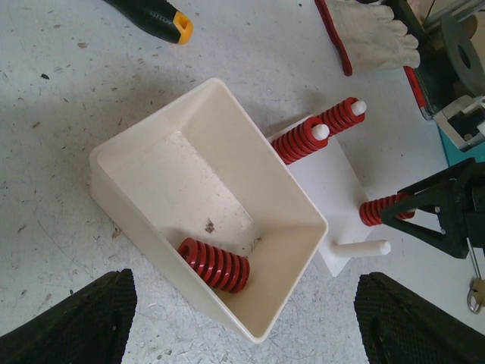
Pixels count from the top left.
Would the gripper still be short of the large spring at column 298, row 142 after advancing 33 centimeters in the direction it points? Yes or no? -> no
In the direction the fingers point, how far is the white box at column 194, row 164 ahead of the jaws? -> 16.9 centimeters
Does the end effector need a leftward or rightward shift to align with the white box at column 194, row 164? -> left
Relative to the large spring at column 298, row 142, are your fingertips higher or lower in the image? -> lower
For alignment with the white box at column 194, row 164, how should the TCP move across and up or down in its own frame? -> left: 4.9 centimeters; down: 2.4 centimeters
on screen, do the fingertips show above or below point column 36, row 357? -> above
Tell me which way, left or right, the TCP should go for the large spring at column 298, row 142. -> right
